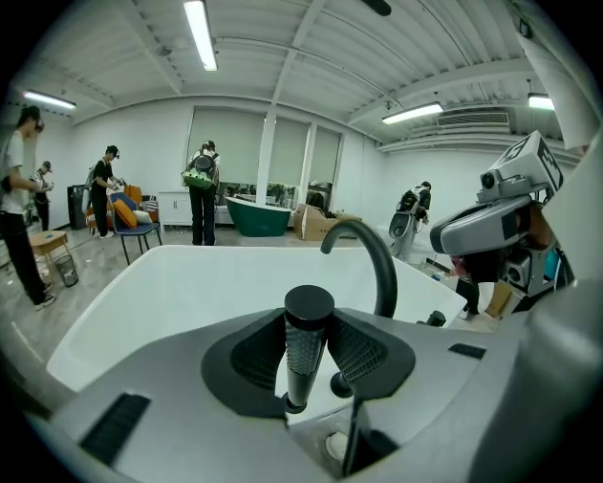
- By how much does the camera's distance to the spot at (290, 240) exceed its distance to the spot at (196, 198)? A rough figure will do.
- about 1.0 meters
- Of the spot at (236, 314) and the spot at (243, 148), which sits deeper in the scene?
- the spot at (243, 148)
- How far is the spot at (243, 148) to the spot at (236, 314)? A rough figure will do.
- about 3.0 meters
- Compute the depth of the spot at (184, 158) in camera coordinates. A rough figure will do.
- about 2.2 meters
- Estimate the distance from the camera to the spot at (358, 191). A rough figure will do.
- about 3.4 meters
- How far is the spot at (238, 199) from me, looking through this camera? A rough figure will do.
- about 2.7 meters
